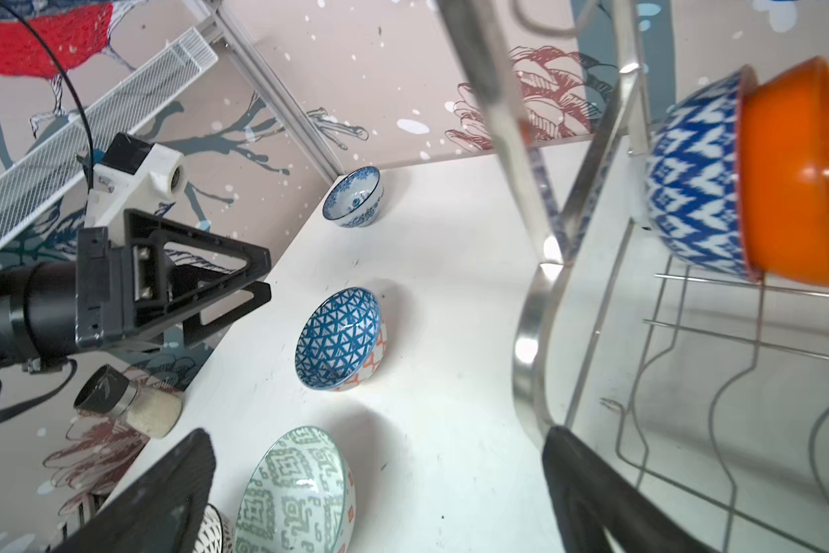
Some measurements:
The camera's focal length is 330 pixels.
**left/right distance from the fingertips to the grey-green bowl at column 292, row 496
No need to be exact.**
8 cm left.

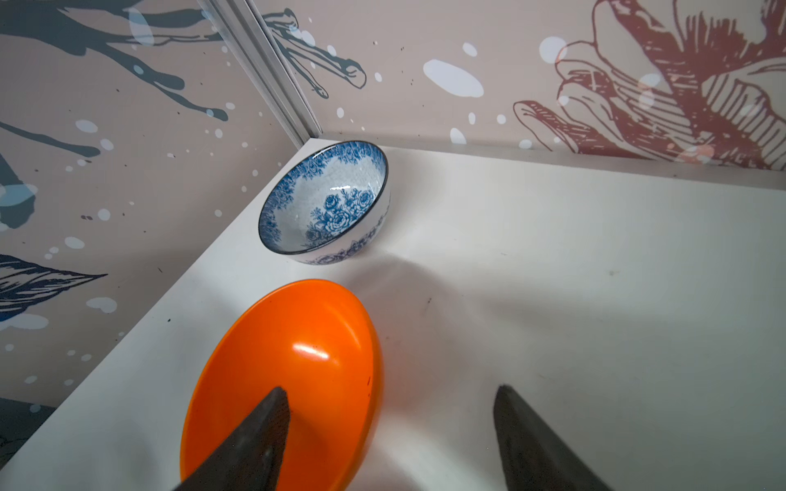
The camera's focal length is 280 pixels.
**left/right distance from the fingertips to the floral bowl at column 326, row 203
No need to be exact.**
6 cm left.

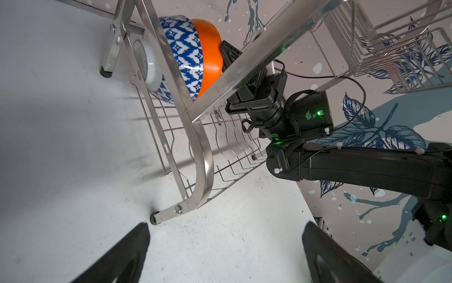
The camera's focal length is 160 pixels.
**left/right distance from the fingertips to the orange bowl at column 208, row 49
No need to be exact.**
2 cm left.

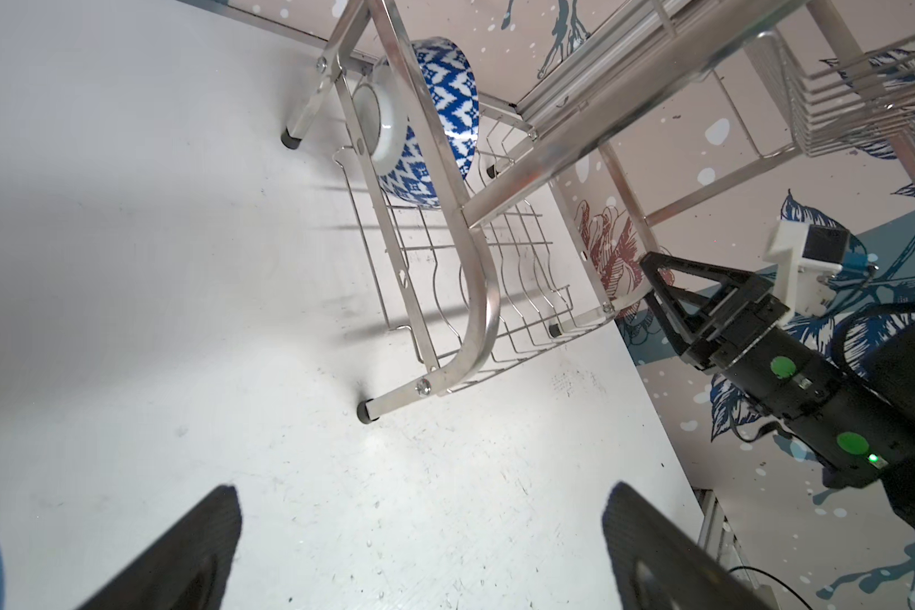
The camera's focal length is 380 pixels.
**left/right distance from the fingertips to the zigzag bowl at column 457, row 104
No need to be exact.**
3 cm right.

